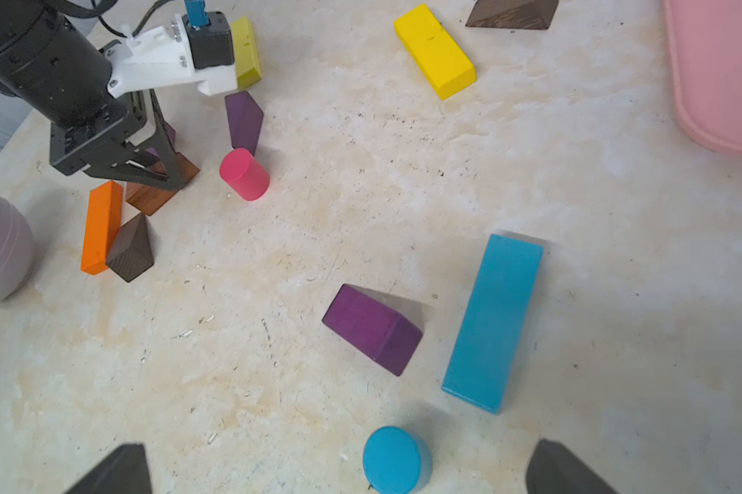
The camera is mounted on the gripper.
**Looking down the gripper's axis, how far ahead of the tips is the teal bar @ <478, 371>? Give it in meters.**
0.095 meters.

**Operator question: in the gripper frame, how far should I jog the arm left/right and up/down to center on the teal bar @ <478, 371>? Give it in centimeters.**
Right: 7.1 centimeters / down: 7.1 centimeters.

